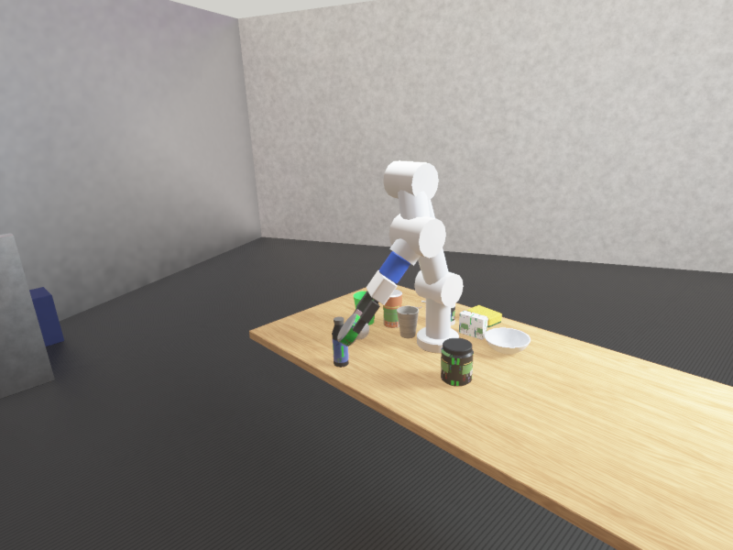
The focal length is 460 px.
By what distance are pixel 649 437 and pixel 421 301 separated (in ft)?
3.060

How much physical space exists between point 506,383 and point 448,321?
0.862ft

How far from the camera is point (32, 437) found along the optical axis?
227.2cm

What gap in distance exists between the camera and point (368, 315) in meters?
1.155

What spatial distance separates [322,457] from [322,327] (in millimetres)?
771

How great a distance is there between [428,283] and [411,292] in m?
0.534

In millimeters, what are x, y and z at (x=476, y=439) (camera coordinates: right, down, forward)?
(248, 370, 1046)

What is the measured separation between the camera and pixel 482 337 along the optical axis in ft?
4.908

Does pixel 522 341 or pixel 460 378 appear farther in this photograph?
pixel 522 341

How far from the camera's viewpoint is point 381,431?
7.319 feet

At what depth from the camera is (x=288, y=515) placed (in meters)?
1.776

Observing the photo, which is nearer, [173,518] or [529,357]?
[529,357]

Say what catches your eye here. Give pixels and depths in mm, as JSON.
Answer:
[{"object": "can", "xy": [392, 310], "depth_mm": 1576}, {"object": "bowl", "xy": [507, 340], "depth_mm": 1470}]

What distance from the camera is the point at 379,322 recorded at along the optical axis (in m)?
1.654

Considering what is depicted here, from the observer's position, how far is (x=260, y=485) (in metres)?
1.927

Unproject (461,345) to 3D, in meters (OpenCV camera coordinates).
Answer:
(0.254, 0.187, 1.243)

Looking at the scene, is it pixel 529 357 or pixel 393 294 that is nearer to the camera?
pixel 529 357

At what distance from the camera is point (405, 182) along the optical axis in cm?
118.7
